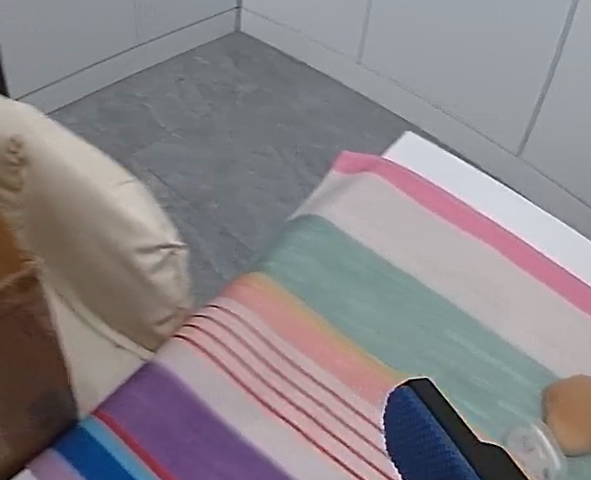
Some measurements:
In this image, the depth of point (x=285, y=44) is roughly 152.8 cm.
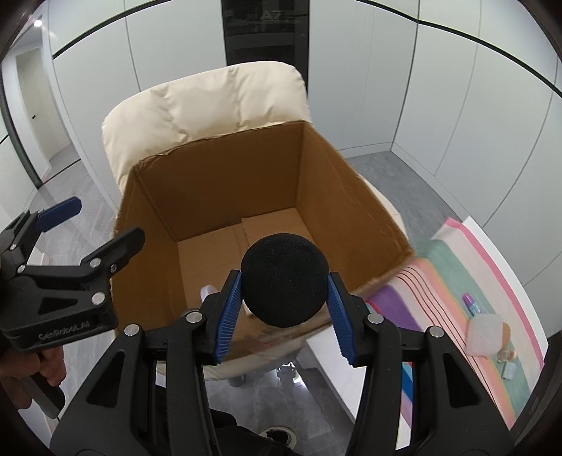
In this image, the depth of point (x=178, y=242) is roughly 43.3 cm.
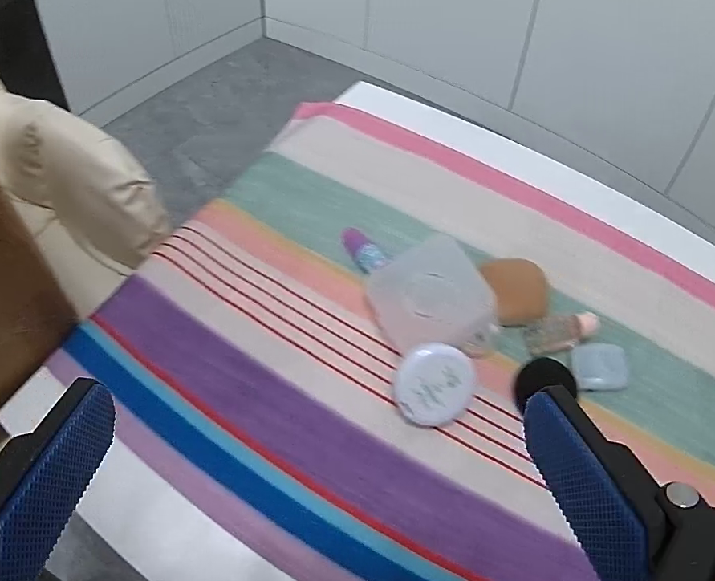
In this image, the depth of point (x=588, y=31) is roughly 91.2 cm.
